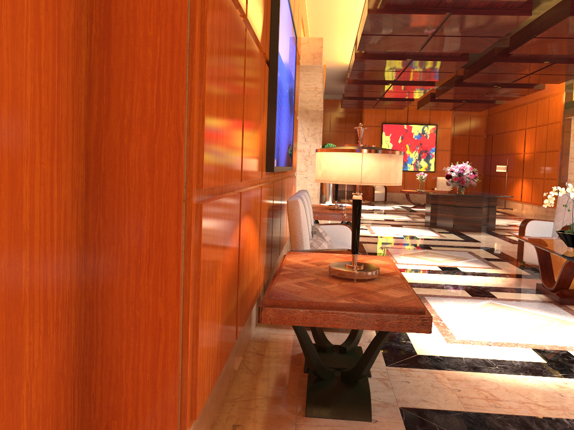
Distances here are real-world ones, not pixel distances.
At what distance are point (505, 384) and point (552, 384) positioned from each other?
0.28 meters

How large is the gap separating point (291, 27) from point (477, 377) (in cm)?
324

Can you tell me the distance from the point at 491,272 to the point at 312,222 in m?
2.58

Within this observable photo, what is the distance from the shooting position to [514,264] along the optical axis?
6467mm

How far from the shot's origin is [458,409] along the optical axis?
8.08ft

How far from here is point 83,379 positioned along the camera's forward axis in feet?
5.43

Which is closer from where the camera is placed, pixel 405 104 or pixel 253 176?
pixel 253 176

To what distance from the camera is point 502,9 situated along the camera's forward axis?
661 cm

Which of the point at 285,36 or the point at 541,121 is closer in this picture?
the point at 285,36

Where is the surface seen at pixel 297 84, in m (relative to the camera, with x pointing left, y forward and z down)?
(-0.14, 6.66, -1.48)

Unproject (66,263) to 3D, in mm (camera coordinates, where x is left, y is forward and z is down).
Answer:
(675, 1520, 211)

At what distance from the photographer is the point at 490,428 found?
2296 mm

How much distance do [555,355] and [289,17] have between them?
10.8 ft

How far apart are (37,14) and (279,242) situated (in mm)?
3747

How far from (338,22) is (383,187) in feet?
27.9

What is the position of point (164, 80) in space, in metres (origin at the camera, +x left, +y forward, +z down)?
(0.39, 1.58, -0.37)

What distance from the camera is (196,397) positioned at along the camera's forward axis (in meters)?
1.71

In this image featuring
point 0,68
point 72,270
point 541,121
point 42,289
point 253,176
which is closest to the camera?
point 0,68

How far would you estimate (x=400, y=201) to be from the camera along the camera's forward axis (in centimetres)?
1841

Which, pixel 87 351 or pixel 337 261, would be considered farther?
pixel 337 261

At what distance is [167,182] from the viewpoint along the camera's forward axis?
5.24 feet

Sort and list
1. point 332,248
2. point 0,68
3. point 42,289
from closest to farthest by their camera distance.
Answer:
1. point 0,68
2. point 42,289
3. point 332,248

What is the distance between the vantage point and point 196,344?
5.58 ft
